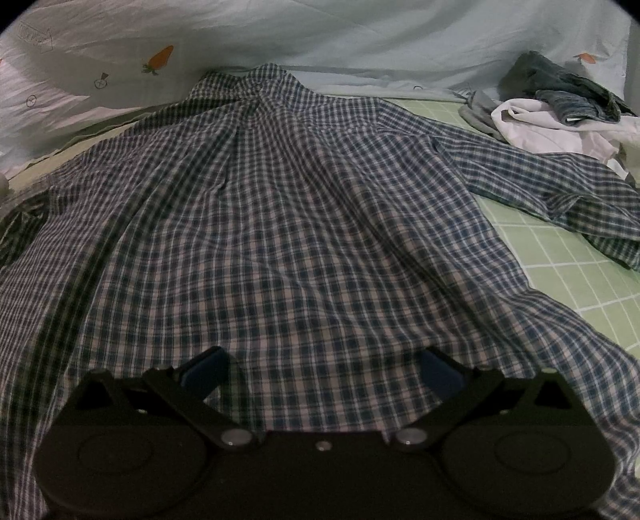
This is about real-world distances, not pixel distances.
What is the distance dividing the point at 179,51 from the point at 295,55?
18.6 cm

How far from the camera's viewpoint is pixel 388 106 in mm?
323

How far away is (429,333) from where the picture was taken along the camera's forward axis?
0.16 meters

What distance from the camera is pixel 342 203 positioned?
215 millimetres

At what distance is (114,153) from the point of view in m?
0.31

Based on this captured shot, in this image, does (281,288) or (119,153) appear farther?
(119,153)

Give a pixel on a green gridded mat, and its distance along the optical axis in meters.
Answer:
(567,263), 0.204 meters

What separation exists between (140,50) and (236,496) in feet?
1.78

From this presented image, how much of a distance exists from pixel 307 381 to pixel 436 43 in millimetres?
504

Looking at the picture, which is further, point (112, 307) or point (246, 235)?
point (246, 235)

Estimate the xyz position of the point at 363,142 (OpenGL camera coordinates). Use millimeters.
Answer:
(37, 123, -264)

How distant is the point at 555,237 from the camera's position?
22.5 cm

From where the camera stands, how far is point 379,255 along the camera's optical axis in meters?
0.19

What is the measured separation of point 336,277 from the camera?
0.18m

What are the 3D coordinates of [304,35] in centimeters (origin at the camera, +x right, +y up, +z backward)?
(-3.0, 34.8, -33.6)

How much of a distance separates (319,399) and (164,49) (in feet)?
1.67

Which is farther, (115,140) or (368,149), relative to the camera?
(115,140)

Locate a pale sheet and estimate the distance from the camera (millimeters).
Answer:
(320, 36), 340 millimeters

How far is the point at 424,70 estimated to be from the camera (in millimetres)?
392
